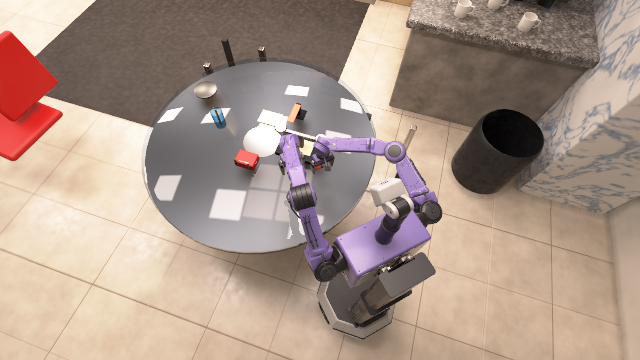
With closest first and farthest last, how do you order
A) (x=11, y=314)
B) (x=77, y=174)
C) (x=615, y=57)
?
(x=615, y=57) → (x=11, y=314) → (x=77, y=174)

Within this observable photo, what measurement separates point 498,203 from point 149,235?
2.799 meters

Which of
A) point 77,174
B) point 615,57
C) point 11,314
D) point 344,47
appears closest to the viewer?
point 615,57

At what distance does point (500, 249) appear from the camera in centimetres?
246.9

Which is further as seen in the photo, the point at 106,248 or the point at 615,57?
the point at 106,248

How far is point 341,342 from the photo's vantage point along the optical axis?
2148 millimetres

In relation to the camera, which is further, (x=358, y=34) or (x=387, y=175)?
(x=358, y=34)

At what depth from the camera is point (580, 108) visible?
216.5 cm

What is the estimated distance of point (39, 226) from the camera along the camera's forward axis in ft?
8.180

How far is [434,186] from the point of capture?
2.718 metres

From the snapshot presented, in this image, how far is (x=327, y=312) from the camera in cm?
204.1

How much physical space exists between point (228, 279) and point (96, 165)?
5.157 ft

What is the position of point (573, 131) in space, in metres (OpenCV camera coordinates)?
(1.708, -0.327, 2.167)

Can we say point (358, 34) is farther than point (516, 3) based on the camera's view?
Yes

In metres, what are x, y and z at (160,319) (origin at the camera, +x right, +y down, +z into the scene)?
(-1.089, 0.952, 2.196)

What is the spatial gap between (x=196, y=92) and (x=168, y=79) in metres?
1.376

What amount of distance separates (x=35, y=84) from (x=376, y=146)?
101.27 inches

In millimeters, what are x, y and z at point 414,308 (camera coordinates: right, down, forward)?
(663, 902, 2257)

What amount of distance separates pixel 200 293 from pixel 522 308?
2.278 metres

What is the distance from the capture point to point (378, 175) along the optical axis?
275.9 cm

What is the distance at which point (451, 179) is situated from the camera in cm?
275.3

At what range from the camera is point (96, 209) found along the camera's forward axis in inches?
101.10

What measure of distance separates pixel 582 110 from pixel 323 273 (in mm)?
2131
